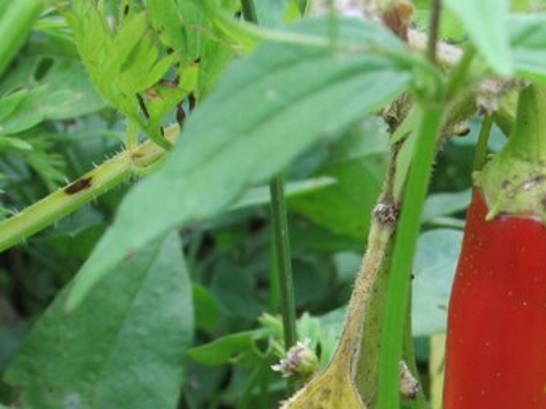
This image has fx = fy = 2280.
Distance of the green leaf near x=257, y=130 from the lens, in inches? about 9.1 in
